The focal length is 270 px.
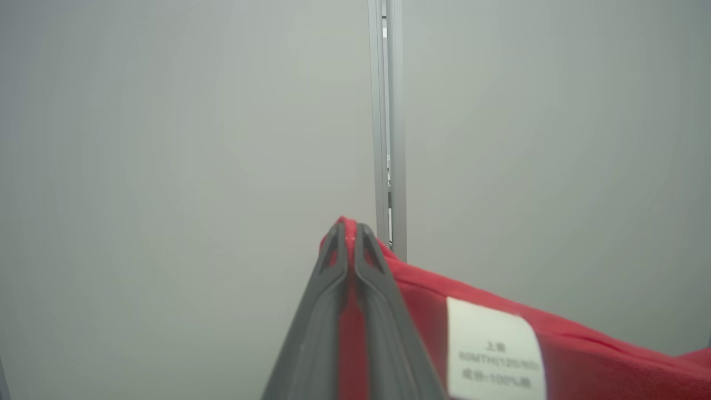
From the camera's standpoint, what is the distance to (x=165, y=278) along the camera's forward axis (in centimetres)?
62.3

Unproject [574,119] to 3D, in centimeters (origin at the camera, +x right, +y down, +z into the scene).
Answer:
(55.1, -23.8, 66.5)

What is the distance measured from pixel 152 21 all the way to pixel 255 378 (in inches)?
33.86

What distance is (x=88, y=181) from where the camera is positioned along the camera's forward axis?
588 millimetres

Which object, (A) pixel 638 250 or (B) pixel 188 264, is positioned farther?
(A) pixel 638 250

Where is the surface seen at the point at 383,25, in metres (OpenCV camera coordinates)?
(0.062, -0.417, 0.590)

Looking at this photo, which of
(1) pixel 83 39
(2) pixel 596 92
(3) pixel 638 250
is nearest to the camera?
(1) pixel 83 39

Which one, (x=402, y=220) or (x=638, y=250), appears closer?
(x=402, y=220)

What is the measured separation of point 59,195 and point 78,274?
18.7cm

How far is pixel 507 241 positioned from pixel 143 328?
931 millimetres

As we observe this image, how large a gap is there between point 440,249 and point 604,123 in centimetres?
53.5

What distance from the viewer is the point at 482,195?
2.267 feet

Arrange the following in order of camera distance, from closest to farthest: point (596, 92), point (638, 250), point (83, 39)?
point (83, 39) < point (596, 92) < point (638, 250)

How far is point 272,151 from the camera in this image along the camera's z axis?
2.048 feet

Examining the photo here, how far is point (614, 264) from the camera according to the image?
2.443ft

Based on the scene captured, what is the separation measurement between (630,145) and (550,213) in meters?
0.274

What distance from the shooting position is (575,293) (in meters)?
0.744

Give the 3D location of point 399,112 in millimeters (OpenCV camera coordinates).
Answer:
(101, -233, 623)

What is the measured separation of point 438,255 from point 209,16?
2.538 ft

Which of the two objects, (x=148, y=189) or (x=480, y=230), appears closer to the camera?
(x=148, y=189)

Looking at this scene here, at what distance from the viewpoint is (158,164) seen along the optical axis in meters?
0.601

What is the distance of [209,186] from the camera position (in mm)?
617

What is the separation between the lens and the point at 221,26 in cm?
58.8
